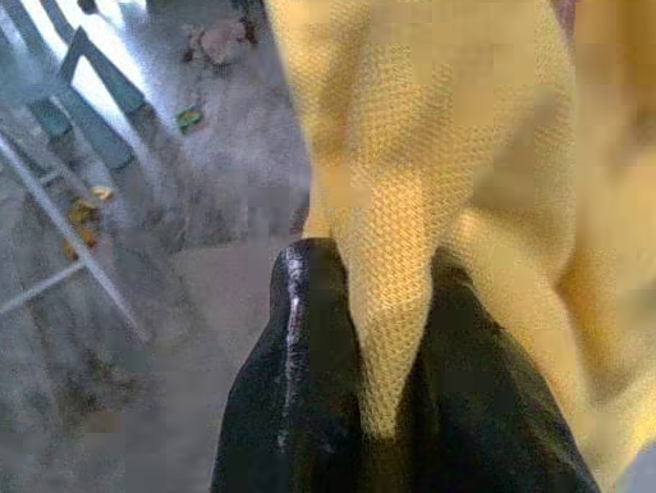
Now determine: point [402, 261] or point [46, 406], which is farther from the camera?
point [46, 406]

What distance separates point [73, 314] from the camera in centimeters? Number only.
108.4

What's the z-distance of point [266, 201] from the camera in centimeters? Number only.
112.5

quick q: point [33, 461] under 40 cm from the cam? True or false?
False

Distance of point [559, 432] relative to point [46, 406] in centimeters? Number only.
110.3

